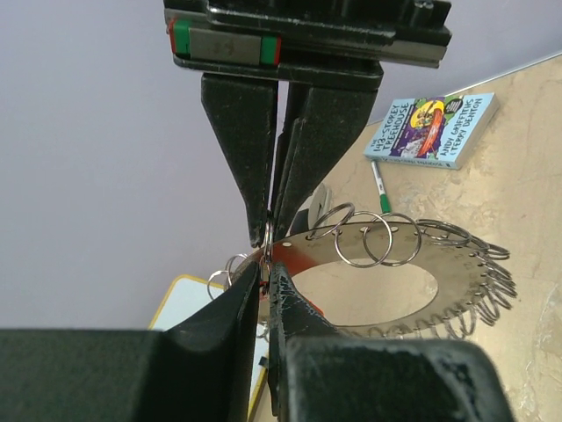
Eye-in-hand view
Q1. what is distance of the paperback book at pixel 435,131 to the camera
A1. 0.557 meters.

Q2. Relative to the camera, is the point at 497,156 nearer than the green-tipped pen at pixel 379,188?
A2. Yes.

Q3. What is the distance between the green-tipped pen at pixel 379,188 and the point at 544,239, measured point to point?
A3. 0.256 meters.

